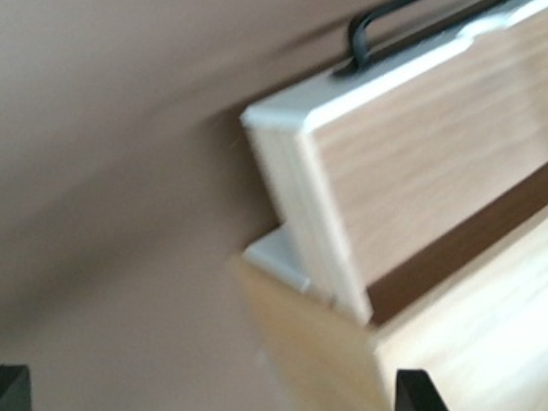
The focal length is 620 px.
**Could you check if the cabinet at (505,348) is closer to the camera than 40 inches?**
yes

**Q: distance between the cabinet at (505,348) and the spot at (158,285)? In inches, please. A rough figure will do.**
11 inches or so.

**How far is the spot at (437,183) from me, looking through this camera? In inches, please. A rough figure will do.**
21 inches.

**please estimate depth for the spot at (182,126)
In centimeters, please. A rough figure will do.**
It's 51 centimeters away.

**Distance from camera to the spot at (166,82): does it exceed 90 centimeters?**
no

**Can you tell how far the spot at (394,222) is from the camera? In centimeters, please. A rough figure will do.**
Roughly 52 centimeters from the viewpoint.

